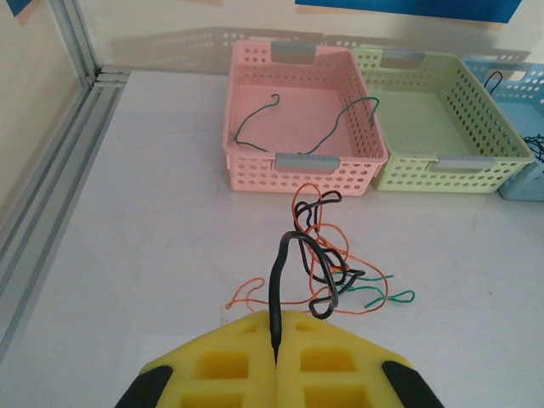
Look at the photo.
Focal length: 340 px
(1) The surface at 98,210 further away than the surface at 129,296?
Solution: yes
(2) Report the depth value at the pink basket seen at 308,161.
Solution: about 40.5 centimetres
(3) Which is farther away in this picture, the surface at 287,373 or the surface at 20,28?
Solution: the surface at 20,28
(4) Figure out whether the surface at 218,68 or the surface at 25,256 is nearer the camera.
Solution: the surface at 25,256
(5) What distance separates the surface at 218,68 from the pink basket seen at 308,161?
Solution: about 39.2 centimetres
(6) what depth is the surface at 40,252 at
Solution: about 39.6 centimetres
